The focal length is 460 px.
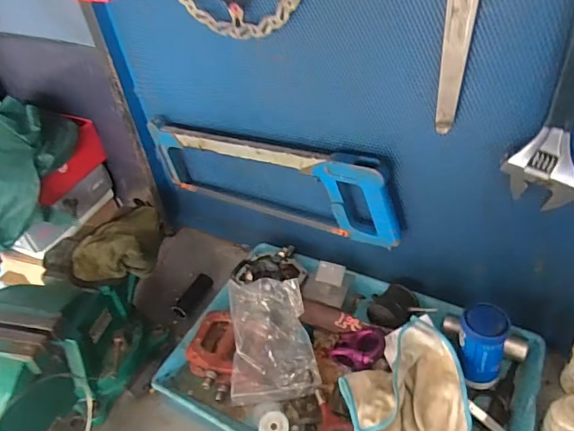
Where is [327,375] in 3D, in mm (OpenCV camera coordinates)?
(57, 221, 637)

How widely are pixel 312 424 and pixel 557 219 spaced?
386 mm

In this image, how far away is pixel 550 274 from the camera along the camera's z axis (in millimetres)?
553

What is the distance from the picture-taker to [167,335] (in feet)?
2.358

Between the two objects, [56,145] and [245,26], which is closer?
[245,26]

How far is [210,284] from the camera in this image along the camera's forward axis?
0.781 meters

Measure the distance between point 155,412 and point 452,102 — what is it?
21.51 inches

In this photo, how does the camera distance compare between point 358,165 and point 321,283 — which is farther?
point 321,283

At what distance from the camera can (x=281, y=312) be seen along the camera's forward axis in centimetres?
64.4

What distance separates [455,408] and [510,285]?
0.180 meters

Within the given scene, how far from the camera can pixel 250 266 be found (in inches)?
27.54

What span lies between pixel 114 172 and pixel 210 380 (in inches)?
20.80

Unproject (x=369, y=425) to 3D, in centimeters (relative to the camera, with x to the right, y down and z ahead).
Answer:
(9.6, 24.3, 53.2)

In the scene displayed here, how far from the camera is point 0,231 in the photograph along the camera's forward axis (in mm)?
784

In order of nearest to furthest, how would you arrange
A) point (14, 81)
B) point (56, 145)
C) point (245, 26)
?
point (245, 26) → point (56, 145) → point (14, 81)

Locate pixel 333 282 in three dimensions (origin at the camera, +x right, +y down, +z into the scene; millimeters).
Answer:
(71, 102, 697)

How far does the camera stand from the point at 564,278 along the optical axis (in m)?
0.546

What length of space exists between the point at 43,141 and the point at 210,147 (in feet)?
1.069

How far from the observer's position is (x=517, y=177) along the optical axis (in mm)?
474

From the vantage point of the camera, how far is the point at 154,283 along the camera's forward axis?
830 millimetres

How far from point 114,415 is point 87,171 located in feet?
1.544

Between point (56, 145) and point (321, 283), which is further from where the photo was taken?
point (56, 145)

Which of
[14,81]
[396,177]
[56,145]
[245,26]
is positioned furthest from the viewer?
[14,81]
